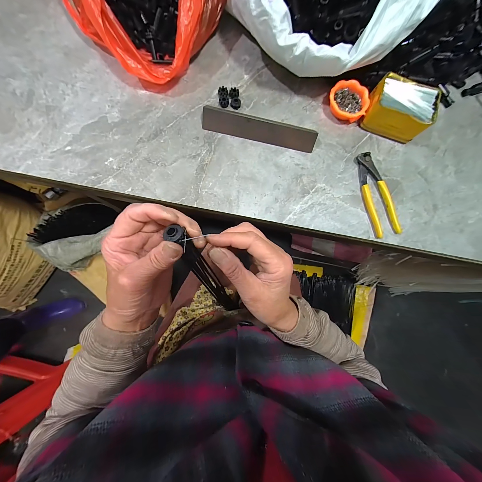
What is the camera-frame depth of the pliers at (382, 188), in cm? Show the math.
Opposite edges: (357, 154), (382, 237)
Physical span across the view: about 16.5 cm
Apparent span = sqrt((382 - 357)^2 + (237 - 154)^2) = 87 px
Focal length: about 210 px
Distance = focal length * physical span / apparent span = 210 * 16.5 / 87 = 39.8 cm
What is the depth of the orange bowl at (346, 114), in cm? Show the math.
Opposite edges: (349, 79), (349, 123)
Physical span across the view: about 8.7 cm
Apparent span = 123 - 79 = 44 px
Distance = focal length * physical span / apparent span = 210 * 8.7 / 44 = 41.5 cm
